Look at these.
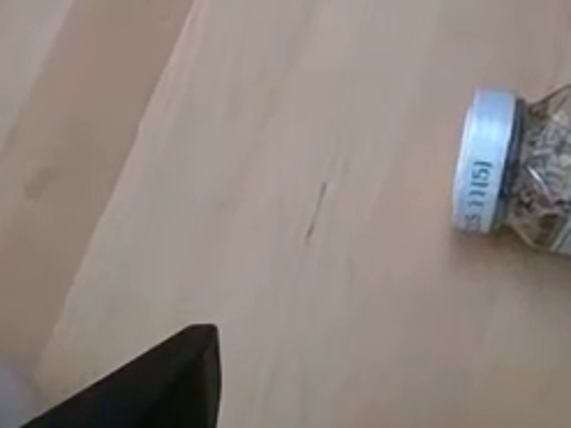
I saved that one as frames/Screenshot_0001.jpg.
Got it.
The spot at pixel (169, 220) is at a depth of 10.8 inches.
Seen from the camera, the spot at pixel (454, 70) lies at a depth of 10.8 inches.
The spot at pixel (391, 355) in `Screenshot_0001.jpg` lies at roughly 9.7 inches from the camera.
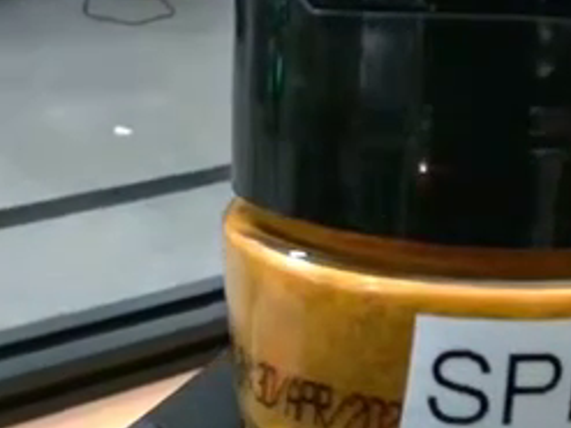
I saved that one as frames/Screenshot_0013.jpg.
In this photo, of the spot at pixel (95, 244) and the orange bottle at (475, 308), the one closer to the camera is the orange bottle at (475, 308).
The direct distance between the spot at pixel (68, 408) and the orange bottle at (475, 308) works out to 7.7 inches.
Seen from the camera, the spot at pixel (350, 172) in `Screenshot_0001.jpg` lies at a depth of 10.6 inches.
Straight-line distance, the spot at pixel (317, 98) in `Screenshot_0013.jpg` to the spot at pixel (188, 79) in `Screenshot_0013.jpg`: 98.5 inches.
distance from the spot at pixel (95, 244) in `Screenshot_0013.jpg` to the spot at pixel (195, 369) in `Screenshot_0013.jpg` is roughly 63.1 inches
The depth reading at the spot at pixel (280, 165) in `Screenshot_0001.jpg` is 10.8 inches.
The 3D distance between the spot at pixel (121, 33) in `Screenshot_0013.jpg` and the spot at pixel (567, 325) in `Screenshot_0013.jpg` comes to 111.6 inches.
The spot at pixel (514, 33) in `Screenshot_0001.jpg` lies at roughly 10.8 inches from the camera.
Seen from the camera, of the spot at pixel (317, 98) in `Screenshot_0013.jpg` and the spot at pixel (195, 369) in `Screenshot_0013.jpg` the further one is the spot at pixel (195, 369) in `Screenshot_0013.jpg`.
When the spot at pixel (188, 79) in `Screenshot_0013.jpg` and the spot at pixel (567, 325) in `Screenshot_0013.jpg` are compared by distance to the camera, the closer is the spot at pixel (567, 325) in `Screenshot_0013.jpg`.
